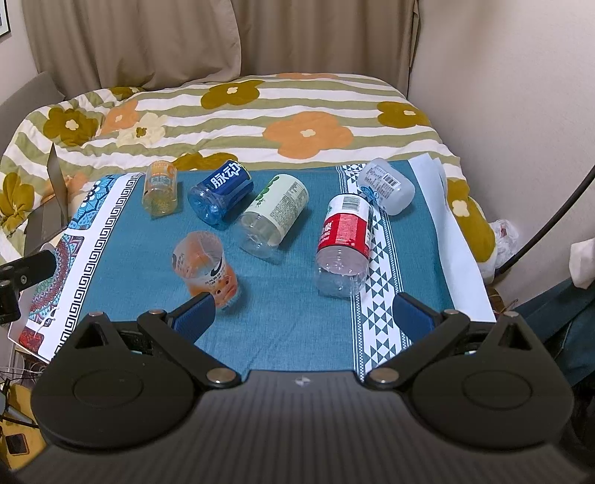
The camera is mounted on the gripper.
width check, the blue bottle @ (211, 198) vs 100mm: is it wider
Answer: no
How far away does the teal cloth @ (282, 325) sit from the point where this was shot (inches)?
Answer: 12in
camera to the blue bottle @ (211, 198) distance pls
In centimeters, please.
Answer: 37cm
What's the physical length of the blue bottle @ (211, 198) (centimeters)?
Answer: 10cm
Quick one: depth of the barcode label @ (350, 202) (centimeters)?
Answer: 35cm
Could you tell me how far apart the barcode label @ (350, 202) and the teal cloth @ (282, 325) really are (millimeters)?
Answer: 174mm
